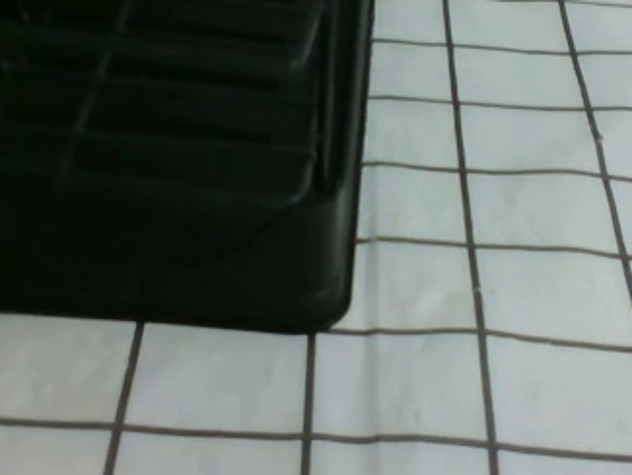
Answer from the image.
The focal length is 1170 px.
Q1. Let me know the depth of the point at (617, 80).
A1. 48.5 cm, roughly.

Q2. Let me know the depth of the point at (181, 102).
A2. 40.5 cm, roughly.

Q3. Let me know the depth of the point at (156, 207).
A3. 34.8 cm, roughly.

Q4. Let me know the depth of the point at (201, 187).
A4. 34.7 cm, roughly.

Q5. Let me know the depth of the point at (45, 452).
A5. 33.1 cm, roughly.

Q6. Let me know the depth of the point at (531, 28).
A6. 51.3 cm, roughly.

